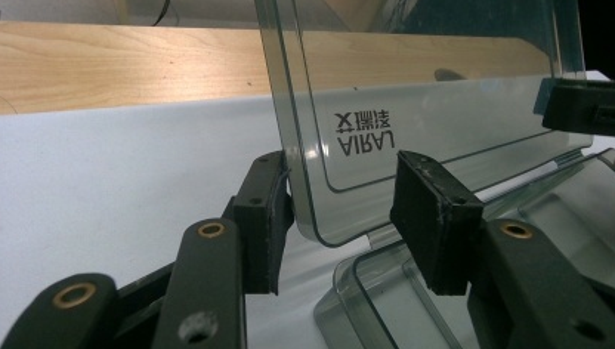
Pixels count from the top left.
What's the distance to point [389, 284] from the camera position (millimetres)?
132

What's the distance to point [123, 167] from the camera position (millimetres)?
130

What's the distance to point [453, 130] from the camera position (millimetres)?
162

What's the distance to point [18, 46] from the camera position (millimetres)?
179

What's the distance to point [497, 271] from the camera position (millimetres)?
61

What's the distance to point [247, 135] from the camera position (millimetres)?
162

